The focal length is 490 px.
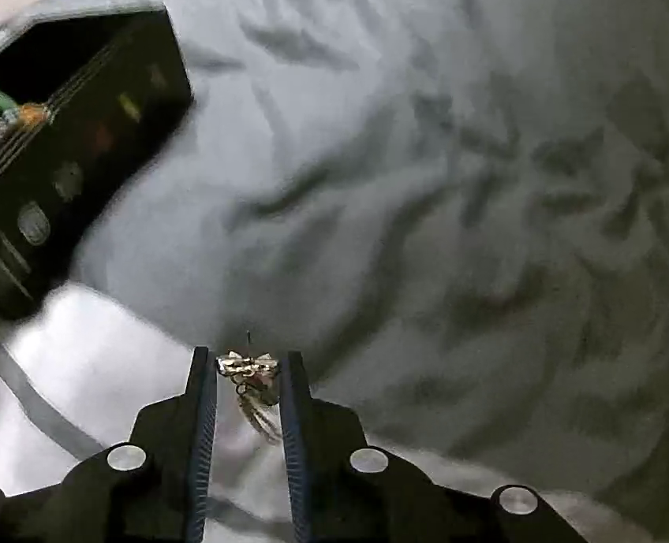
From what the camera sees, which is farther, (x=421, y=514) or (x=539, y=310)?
(x=539, y=310)

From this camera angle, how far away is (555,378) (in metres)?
0.165

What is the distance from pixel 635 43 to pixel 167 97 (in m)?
0.316

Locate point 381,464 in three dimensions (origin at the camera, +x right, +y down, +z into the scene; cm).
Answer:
(0.9, 3.2, 7.7)

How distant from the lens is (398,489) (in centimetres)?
7.1

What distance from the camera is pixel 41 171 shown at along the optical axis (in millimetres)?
176

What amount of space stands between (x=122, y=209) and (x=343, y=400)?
0.424ft

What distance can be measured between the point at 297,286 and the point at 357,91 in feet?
0.373

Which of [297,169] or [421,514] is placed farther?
[297,169]

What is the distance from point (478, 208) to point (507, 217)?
0.046 ft

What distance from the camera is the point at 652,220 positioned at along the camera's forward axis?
20.0 centimetres

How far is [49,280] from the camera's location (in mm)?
191

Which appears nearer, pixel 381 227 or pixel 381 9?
pixel 381 227

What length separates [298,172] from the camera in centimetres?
20.3

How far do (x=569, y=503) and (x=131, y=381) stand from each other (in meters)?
0.156

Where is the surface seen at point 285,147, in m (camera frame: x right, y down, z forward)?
(-0.022, -0.056, 0.217)

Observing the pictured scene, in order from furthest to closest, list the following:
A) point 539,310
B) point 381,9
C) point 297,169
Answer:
point 381,9
point 297,169
point 539,310

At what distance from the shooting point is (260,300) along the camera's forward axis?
0.579ft

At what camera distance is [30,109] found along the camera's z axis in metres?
0.229

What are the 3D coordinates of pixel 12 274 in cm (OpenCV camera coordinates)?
(-13.3, 0.2, 17.1)

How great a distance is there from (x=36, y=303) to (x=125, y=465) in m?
0.152

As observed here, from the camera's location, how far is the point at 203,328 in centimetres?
16.5

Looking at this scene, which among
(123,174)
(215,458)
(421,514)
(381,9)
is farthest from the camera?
(381,9)
